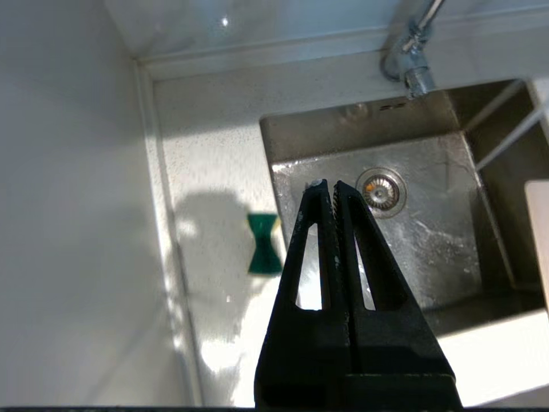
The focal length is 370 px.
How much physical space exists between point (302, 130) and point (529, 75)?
460mm

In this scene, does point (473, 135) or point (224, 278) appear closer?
point (224, 278)

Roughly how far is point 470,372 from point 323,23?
621mm

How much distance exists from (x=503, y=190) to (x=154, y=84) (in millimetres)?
730

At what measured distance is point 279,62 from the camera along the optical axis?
0.70 m

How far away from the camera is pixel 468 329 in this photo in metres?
0.54

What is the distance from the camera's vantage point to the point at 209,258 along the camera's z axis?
0.61 meters

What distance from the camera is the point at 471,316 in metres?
0.61

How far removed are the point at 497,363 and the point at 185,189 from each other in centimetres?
56.2

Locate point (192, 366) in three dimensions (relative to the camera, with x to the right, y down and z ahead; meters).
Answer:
(-0.123, 0.242, 0.564)

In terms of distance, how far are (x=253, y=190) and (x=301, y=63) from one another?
0.895ft

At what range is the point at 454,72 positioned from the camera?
713mm

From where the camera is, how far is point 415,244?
789mm

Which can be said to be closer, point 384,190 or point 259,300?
point 259,300

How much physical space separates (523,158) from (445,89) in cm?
21.0

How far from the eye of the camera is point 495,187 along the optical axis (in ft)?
2.56

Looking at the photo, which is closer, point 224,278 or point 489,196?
point 224,278

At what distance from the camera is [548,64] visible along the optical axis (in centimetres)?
70.7

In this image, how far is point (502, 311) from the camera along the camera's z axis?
0.59 m

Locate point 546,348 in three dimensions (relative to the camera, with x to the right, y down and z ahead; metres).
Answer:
(0.434, 0.227, 0.558)

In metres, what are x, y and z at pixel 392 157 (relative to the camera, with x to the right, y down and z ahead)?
(0.277, -0.114, 0.857)
